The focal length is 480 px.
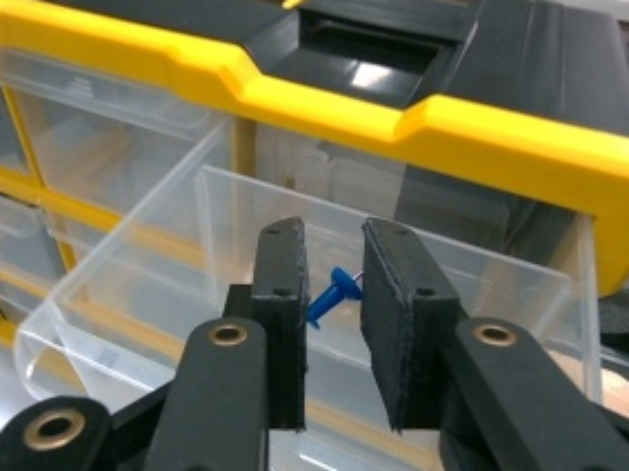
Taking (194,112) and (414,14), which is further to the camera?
(414,14)

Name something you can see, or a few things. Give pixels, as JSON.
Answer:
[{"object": "blue pin", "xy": [330, 294]}, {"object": "open clear drawer", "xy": [158, 285]}]

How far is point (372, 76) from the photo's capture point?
0.568 ft

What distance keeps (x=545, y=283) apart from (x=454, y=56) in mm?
88

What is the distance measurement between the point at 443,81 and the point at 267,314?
0.112m

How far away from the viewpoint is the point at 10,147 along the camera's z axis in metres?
0.246

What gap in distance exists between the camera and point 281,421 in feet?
0.270

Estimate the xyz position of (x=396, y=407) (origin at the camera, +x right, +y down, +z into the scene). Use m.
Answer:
(0.014, 0.029, 0.083)

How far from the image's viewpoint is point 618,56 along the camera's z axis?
186mm

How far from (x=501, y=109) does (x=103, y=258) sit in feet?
0.386

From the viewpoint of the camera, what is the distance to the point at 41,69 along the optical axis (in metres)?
0.186

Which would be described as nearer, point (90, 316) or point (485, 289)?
point (90, 316)

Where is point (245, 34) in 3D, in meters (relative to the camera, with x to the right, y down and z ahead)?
(-0.025, -0.073, 0.173)

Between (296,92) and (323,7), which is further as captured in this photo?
(323,7)

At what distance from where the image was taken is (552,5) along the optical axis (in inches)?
9.25

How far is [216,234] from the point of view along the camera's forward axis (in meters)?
0.167

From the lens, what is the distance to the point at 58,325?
0.334 feet

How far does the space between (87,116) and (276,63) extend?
9.2 centimetres
